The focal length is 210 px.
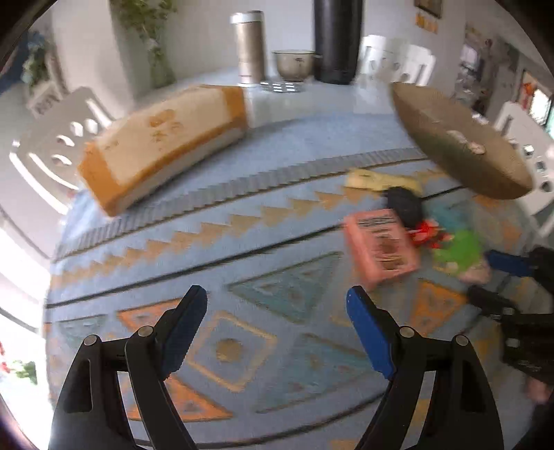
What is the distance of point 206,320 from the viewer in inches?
5.10

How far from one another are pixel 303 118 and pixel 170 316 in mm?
306

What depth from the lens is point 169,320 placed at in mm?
75

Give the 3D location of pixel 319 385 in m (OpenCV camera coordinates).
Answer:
(0.027, 0.093, 0.102)

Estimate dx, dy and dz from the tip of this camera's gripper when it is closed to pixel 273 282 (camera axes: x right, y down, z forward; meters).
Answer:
(-0.001, 0.001, 0.014)

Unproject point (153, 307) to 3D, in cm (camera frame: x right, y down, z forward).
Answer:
(-9.1, 5.7, 13.4)

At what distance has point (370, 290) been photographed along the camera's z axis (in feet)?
0.446

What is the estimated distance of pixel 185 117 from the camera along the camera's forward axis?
180 mm

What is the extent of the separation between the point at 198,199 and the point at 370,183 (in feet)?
0.547

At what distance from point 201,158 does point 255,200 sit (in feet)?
0.308

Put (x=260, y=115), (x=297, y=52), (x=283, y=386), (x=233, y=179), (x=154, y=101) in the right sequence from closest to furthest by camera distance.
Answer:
(x=283, y=386) < (x=233, y=179) < (x=260, y=115) < (x=297, y=52) < (x=154, y=101)

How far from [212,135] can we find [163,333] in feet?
0.665

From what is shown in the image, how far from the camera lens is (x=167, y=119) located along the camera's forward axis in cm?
17.0

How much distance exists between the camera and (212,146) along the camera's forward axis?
218 mm

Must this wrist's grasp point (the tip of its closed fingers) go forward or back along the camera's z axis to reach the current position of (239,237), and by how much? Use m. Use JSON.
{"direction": "forward", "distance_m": 0.037}

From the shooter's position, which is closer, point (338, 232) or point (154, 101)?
point (338, 232)

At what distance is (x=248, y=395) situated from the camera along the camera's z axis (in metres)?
0.100

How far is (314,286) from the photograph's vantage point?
5.57 inches

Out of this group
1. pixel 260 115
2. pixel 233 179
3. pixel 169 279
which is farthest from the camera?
pixel 260 115

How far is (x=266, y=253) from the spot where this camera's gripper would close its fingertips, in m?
0.034

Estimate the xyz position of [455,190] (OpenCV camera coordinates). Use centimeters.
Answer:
(22.8, -5.1, 19.3)

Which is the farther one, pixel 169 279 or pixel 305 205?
pixel 305 205

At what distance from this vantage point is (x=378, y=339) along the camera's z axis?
0.069 meters

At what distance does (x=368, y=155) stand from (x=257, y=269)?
0.188m

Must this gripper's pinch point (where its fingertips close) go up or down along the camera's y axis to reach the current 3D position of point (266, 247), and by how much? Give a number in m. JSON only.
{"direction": "up", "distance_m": 0.022}

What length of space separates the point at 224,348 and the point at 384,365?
97mm
